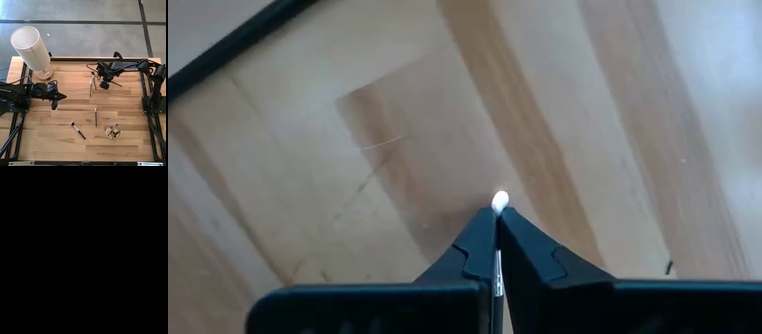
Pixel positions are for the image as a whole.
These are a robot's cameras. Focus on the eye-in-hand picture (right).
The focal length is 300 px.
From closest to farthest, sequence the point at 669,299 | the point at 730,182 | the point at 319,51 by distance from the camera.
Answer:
1. the point at 669,299
2. the point at 319,51
3. the point at 730,182

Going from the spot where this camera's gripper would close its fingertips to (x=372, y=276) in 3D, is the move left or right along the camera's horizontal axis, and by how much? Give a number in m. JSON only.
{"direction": "left", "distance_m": 0.039}

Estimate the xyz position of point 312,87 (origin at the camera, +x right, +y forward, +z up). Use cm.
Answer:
(-3.9, 7.4, 2.0)

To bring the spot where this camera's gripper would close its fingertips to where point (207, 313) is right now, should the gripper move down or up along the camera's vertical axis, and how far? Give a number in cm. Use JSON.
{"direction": "down", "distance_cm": 2.3}

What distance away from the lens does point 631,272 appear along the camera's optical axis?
0.099m

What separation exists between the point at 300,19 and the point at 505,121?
56 millimetres

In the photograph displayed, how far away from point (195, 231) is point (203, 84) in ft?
0.126

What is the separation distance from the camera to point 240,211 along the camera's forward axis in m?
0.078

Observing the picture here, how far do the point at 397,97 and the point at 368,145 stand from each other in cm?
1.5

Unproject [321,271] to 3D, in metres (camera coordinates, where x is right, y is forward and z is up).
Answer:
(-0.042, 0.085, -0.030)

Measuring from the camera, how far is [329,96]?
0.245ft

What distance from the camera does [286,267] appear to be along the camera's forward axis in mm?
84

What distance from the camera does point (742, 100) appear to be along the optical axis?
3.53 inches

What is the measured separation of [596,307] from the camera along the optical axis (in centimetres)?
4.0

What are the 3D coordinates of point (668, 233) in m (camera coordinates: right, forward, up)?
(0.065, 0.097, -0.021)

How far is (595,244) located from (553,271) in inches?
1.58

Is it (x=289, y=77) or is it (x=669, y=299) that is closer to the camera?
(x=669, y=299)

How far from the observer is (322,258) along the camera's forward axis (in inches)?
3.32

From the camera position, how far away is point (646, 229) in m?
0.096

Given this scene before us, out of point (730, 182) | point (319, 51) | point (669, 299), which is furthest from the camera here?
point (730, 182)

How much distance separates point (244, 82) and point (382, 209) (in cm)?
4.6

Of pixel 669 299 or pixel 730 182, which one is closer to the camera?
pixel 669 299

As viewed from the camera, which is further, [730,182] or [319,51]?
[730,182]

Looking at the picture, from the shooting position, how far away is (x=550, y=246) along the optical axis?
7.4cm

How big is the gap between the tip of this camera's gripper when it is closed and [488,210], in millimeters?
21

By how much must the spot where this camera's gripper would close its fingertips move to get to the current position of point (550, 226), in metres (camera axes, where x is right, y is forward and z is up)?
(0.014, -0.018, 0.001)
